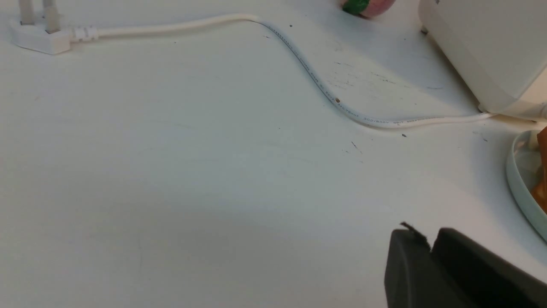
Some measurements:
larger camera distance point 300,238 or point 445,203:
point 445,203
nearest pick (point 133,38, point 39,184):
point 39,184
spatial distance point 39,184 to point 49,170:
1.0 cm
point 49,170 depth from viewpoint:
20.5 cm
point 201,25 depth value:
35.0 cm
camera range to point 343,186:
26.6 cm
